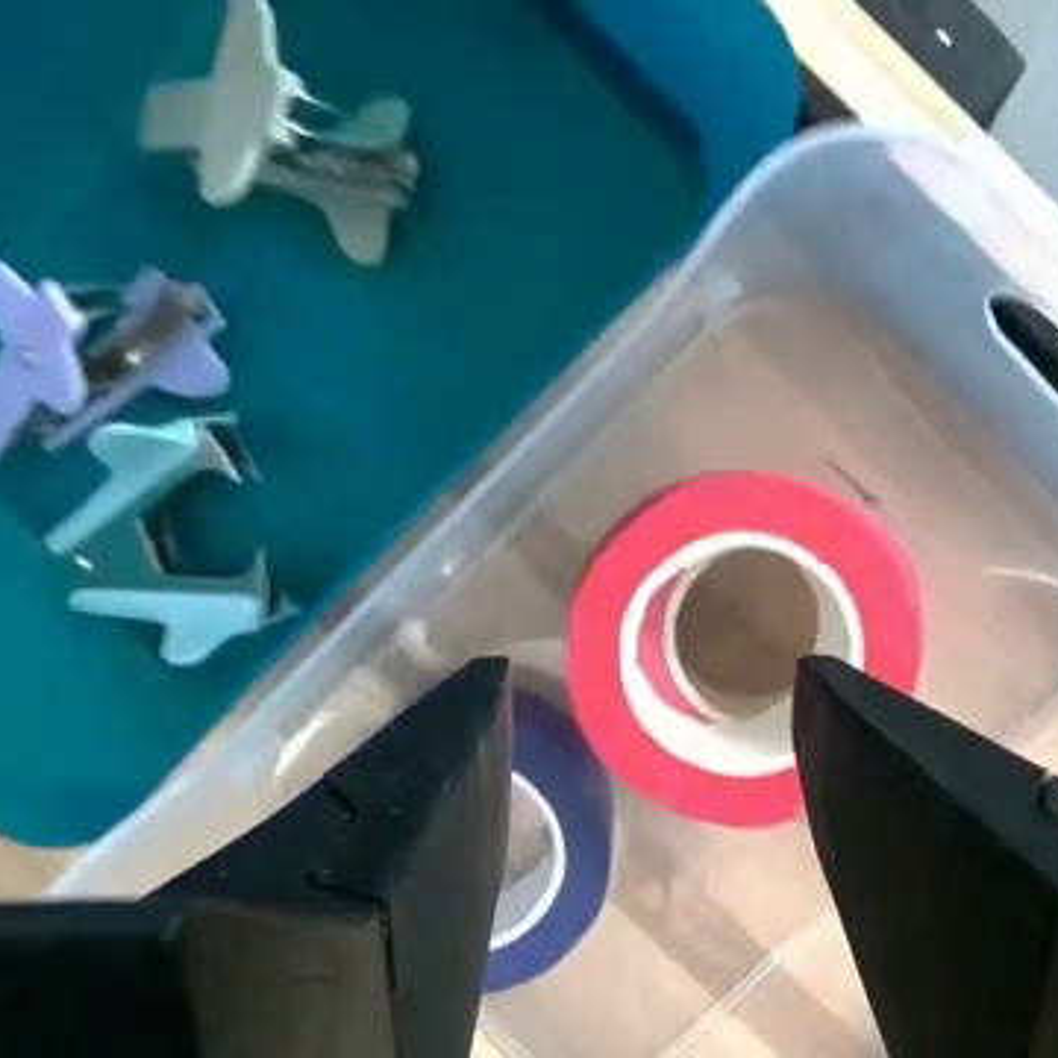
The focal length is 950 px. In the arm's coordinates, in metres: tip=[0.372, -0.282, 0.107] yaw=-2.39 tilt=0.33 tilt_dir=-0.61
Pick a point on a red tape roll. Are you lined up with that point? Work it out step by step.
Red tape roll: pixel (706, 762)
Going straight down, the gripper lands at: (660, 617)
Offset right in the picture ≈ 0.008 m
Offset up in the picture ≈ -0.027 m
Picture right, in the arm's axes = (cos(yaw), sin(yaw)) = (cos(-2.39), sin(-2.39)) = (-0.731, -0.683)
Picture up, in the arm's axes = (-sin(yaw), cos(yaw)) = (0.683, -0.731)
Move = offset right × picture right + offset up × picture up = 0.008 × (-0.731, -0.683) + (-0.027) × (0.683, -0.731) = (-0.024, 0.014) m
New position = tip + move = (0.372, -0.282) + (-0.024, 0.014) = (0.348, -0.268) m
Length of the move = √((-0.024)² + 0.014²) = 0.028 m
Lined up (within 0.02 m)? 0.028 ≥ 0.02, so no
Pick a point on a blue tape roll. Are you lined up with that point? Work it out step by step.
Blue tape roll: pixel (548, 909)
Going straight down, the gripper lands at: (660, 617)
Offset right in the picture ≈ -0.022 m
Offset up in the picture ≈ -0.064 m
Picture right, in the arm's axes = (cos(yaw), sin(yaw)) = (cos(-2.39), sin(-2.39)) = (-0.731, -0.683)
Picture up, in the arm's axes = (-sin(yaw), cos(yaw)) = (0.683, -0.731)
Move = offset right × picture right + offset up × picture up = -0.022 × (-0.731, -0.683) + (-0.064) × (0.683, -0.731) = (-0.028, 0.062) m
New position = tip + move = (0.372, -0.282) + (-0.028, 0.062) = (0.344, -0.220) m
Length of the move = √((-0.028)² + 0.062²) = 0.068 m
Lined up (within 0.02 m)? 0.068 ≥ 0.02, so no
